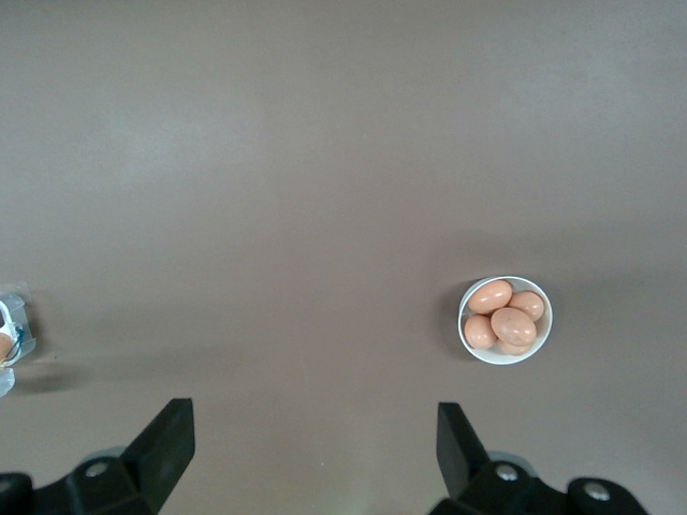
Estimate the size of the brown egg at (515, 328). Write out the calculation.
Physical span ≈ 5.2 cm
Edges: (497, 311), (530, 343)
Span in pixels = √((530 − 497)² + (343 − 311)²) = 46 px
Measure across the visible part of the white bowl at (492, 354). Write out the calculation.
Physical span ≈ 11.7 cm
Edges: (458, 320), (552, 320)
Span in pixels = 552 − 458 = 94 px
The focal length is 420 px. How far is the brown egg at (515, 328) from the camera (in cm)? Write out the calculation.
Depth = focal length × physical span ÷ span in pixels = 420 × 5.2 ÷ 46 = 47.5 cm
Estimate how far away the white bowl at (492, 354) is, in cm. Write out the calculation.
Depth = focal length × physical span ÷ span in pixels = 420 × 11.7 ÷ 94 = 52.3 cm
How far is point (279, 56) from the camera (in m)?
0.513
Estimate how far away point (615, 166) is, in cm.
52.7
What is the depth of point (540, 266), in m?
0.557
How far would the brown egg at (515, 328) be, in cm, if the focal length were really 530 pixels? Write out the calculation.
Depth = focal length × physical span ÷ span in pixels = 530 × 5.2 ÷ 46 = 59.9 cm
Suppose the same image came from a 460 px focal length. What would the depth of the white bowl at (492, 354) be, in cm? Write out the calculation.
Depth = focal length × physical span ÷ span in pixels = 460 × 11.7 ÷ 94 = 57.3 cm
